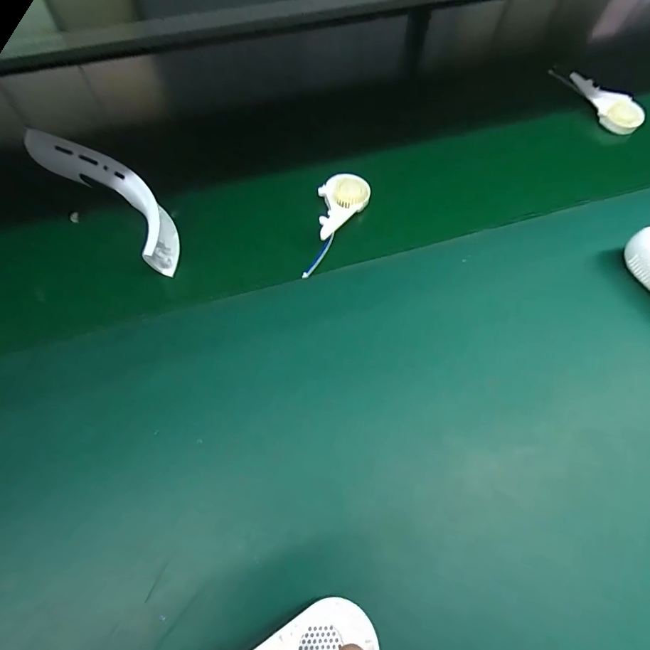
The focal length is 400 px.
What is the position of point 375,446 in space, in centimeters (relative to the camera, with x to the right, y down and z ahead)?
(5.4, 12.9, 42.3)

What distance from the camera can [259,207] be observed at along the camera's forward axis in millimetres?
526

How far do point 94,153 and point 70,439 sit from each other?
0.898 ft

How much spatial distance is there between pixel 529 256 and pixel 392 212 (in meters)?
0.208

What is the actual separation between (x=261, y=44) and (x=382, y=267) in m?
0.391

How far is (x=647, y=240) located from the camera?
1.097 ft

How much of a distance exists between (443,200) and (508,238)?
0.205 metres

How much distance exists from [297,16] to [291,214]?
276mm

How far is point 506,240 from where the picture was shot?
1.159 ft

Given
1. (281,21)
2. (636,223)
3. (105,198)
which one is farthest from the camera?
(281,21)

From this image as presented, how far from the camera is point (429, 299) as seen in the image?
0.375 meters

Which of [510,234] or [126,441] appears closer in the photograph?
[510,234]

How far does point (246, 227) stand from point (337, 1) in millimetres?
363

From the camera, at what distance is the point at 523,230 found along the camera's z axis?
0.351 metres

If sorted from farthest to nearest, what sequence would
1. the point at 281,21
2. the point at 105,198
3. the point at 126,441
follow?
the point at 281,21
the point at 105,198
the point at 126,441

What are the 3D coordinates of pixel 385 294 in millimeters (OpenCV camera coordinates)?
(57, -29, 375)

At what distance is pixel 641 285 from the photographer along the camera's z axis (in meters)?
0.348

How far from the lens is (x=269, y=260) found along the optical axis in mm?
537

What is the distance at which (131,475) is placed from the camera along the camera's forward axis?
432mm

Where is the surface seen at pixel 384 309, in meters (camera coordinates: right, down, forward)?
(0.057, -0.015, 0.380)

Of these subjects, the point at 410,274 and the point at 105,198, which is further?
the point at 105,198

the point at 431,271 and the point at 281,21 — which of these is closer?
the point at 431,271

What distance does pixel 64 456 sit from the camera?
1.274ft
